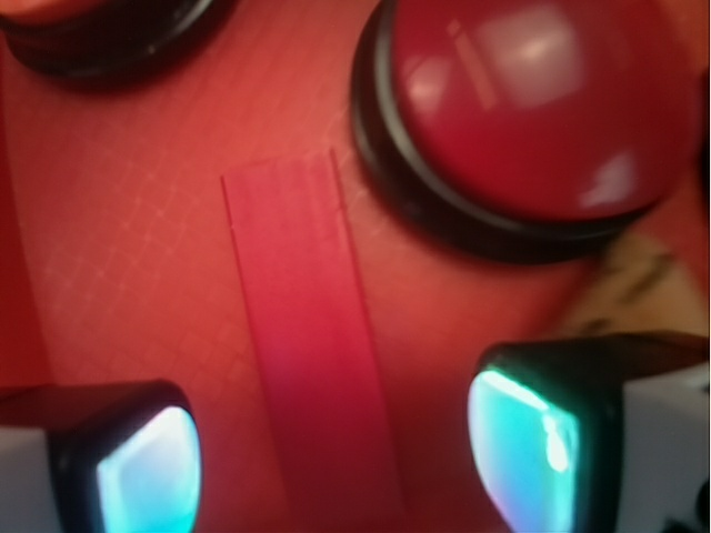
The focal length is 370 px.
Q1. How far away does the dark-red dome button at <533, 100> sit from the point where this was shot in inches?
A1. 2.6

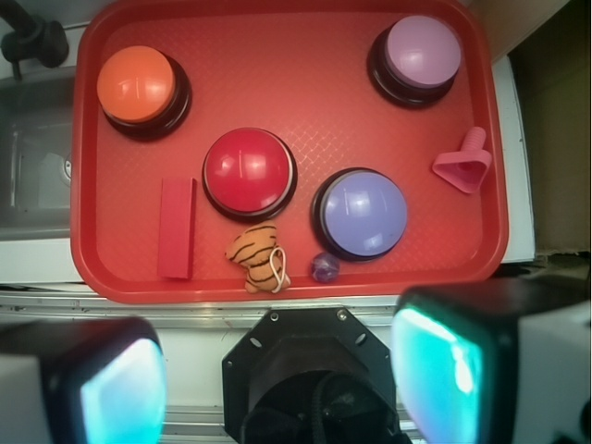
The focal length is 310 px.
Q2. How far away does the surface at <177, 395> sit from the point where this was shot in inches?
A2. 11.1

